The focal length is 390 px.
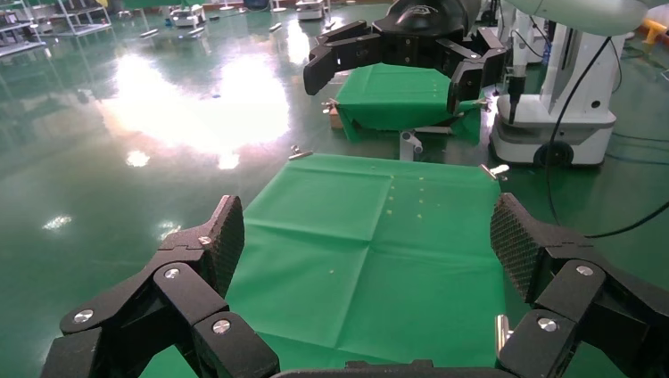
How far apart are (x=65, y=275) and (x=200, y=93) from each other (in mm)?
2223

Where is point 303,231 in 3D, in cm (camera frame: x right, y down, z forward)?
(-6.9, 9.5, 87.1)

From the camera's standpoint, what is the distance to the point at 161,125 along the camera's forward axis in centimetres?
309.4

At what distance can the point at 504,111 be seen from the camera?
7.030 feet

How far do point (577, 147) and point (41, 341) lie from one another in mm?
2589

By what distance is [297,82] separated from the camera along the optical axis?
12.523 feet

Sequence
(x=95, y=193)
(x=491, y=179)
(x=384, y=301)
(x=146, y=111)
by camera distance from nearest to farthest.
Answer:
(x=384, y=301), (x=491, y=179), (x=95, y=193), (x=146, y=111)

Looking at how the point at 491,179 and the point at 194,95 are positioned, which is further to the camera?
the point at 194,95

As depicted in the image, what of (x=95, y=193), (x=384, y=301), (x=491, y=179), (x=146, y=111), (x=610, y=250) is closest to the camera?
(x=384, y=301)

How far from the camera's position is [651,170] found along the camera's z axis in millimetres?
2020

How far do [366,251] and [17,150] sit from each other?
3.126 meters

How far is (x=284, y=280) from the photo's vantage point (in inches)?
29.71

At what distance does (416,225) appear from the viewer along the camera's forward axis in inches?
34.58

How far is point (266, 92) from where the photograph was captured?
11.879 ft

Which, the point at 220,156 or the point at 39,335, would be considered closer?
the point at 39,335

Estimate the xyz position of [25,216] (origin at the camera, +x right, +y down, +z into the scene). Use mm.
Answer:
(-1733, 153, 2189)

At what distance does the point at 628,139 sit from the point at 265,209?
2.413 m

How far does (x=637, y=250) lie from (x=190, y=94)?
349.6 centimetres

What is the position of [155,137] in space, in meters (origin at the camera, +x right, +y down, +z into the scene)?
(-1.342, -0.385, 2.926)

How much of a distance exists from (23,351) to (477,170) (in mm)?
1768

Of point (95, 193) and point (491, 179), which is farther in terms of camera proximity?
point (95, 193)

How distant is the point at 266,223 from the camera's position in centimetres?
89.9

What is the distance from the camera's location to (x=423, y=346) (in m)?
0.628
